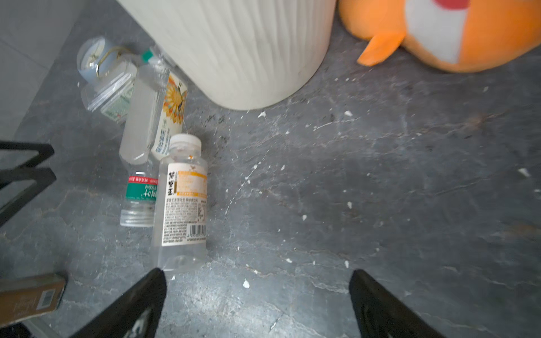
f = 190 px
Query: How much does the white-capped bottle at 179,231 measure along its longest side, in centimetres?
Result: 14.8 cm
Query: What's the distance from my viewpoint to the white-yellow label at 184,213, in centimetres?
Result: 20.5 cm
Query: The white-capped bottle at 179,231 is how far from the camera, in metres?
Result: 0.198 m
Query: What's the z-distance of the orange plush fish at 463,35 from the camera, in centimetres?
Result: 15.9 cm
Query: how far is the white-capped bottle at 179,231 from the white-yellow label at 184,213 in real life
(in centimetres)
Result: 1.8 cm
